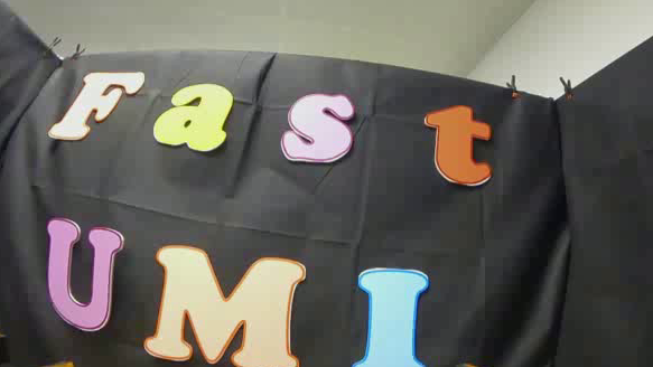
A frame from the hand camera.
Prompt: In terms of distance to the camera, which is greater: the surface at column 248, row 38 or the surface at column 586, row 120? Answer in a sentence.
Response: In this photo, of the surface at column 248, row 38 and the surface at column 586, row 120, the more distant one is the surface at column 248, row 38.

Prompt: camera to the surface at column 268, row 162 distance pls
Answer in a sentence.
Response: In camera coordinates, the surface at column 268, row 162 has a depth of 0.917 m.

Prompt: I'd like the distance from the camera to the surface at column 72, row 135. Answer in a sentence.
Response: The distance from the camera to the surface at column 72, row 135 is 0.906 m.

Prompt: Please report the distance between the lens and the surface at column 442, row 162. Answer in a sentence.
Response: The depth of the surface at column 442, row 162 is 0.943 m.

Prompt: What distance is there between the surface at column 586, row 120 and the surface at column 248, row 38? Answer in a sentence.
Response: Between the surface at column 586, row 120 and the surface at column 248, row 38, the distance is 2.450 m.

